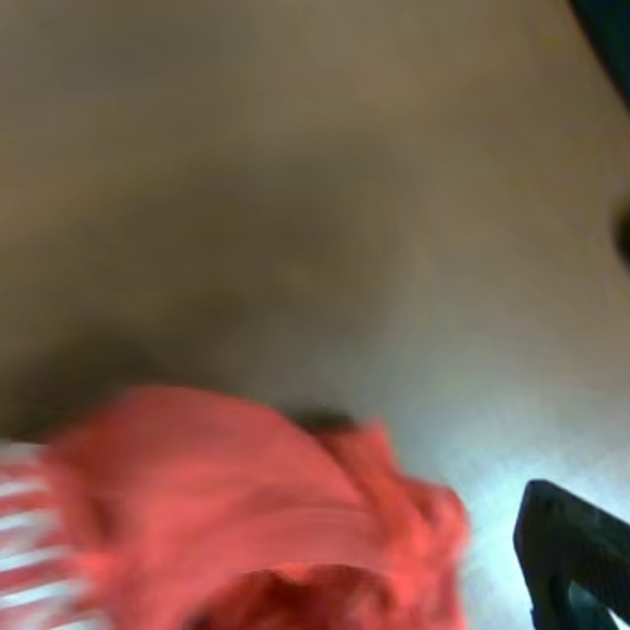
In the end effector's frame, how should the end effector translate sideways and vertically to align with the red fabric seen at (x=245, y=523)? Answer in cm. 0.2 cm right / 10.3 cm down.
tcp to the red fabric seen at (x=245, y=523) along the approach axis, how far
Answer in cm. About 9.6 cm.
